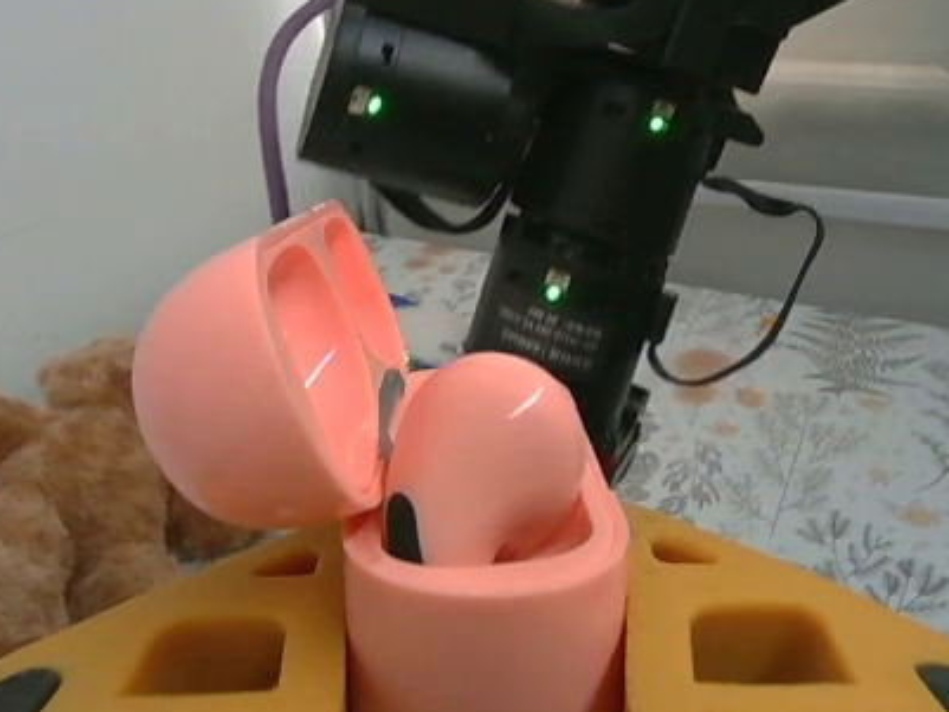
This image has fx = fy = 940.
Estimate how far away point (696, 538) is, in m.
0.080
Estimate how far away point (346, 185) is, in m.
1.059
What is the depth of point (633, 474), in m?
0.592
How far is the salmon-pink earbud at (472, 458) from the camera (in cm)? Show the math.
True span ≈ 1.5 cm
Opposite edges: (389, 458), (585, 458)
Span in pixels = 585 - 389 = 196 px
Distance from the camera = focal length * true span / span in pixels = 940 * 1.5 / 196 = 7.2 cm
